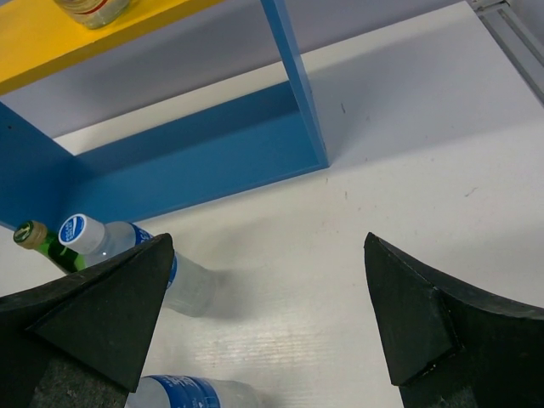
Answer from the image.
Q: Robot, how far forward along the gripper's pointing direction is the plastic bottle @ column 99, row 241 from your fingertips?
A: About 0.075 m along the axis.
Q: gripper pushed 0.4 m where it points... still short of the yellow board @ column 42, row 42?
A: no
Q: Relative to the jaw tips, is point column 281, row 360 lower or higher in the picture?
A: Point column 281, row 360 is lower in the picture.
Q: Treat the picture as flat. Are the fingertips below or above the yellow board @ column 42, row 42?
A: The fingertips appear below the yellow board @ column 42, row 42 in the picture.
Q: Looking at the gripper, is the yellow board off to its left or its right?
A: Left for the yellow board.
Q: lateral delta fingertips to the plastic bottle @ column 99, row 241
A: 0.151 m to the left.
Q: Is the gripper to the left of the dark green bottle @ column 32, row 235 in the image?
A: no
